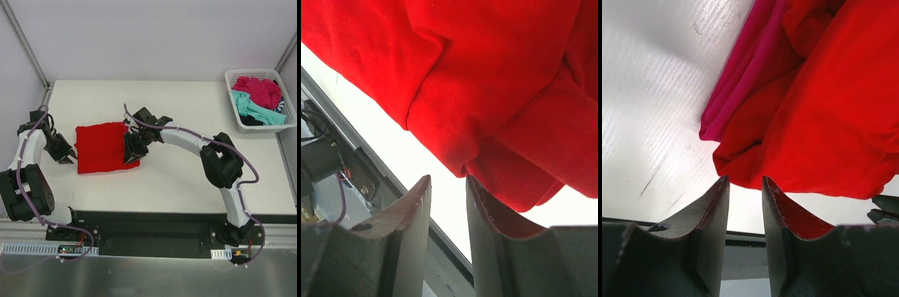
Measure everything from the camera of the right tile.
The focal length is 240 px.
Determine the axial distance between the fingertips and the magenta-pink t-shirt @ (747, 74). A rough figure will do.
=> Roughly 6 centimetres ahead of the tips.
